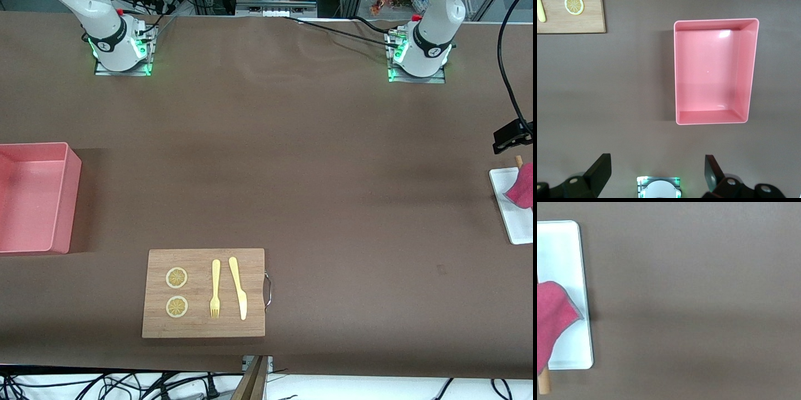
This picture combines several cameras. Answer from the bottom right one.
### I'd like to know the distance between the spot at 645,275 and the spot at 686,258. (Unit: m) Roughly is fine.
Estimated: 0.07 m.

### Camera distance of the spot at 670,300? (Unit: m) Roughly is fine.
It's roughly 0.58 m from the lens.

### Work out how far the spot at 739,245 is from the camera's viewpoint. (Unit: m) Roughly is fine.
The depth is 0.54 m.

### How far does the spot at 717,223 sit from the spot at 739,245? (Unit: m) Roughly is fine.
0.05 m

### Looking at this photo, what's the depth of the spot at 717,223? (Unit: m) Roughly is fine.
0.54 m from the camera.

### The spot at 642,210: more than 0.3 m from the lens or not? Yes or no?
yes

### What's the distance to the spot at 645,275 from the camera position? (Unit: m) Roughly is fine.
Somewhere near 0.58 m.

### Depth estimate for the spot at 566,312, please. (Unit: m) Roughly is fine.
Roughly 0.54 m from the viewpoint.

